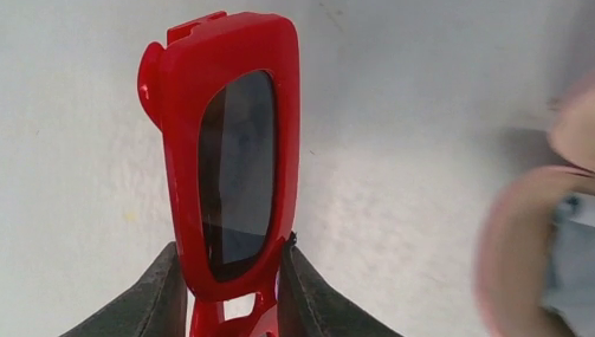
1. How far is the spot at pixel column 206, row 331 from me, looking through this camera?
about 0.14m
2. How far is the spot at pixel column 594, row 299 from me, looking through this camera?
about 0.16m
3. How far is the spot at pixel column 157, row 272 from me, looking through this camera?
about 0.11m
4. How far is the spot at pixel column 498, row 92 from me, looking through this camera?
about 0.16m
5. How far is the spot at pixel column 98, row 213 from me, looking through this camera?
about 0.20m
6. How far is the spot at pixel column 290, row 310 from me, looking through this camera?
about 0.10m
